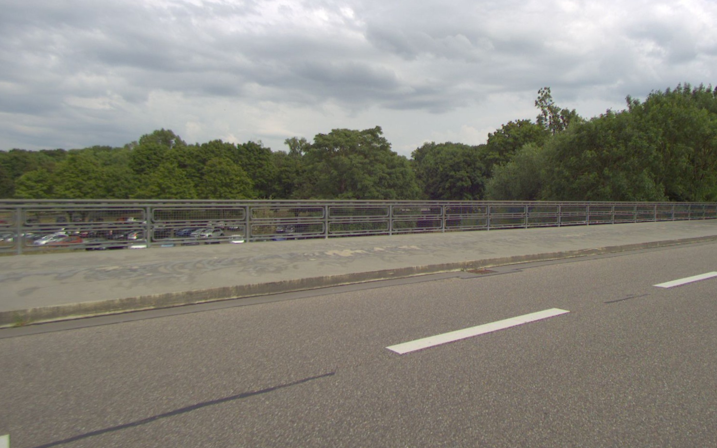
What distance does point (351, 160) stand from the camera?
69.9m

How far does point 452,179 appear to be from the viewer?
72.1 meters

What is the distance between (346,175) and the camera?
59.6 m

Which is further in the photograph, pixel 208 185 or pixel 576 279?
pixel 208 185

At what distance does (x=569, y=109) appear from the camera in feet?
164

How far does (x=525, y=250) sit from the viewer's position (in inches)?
464

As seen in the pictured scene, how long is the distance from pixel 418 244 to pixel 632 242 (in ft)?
23.1

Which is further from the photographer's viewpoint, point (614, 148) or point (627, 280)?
point (614, 148)

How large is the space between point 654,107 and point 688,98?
2.51 metres

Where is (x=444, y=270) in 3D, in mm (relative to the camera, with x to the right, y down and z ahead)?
(1746, 919, 9673)

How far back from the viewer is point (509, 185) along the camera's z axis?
43.4 m

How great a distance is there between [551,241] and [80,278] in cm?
1162

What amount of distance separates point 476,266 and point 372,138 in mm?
55063

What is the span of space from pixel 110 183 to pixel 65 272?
81544 millimetres

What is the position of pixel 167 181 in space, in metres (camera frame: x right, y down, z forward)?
(-27.45, -6.00, 70.80)

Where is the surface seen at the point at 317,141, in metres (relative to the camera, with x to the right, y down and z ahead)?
(-5.44, -10.65, 63.51)

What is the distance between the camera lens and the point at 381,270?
8.89 meters

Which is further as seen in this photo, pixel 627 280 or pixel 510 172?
pixel 510 172

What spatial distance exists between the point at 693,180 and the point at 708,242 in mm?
22108

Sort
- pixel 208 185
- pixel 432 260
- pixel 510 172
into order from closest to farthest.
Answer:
pixel 432 260 → pixel 510 172 → pixel 208 185

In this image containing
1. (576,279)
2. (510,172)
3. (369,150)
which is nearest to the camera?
(576,279)

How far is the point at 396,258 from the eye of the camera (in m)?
10.0

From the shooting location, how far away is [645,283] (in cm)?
817
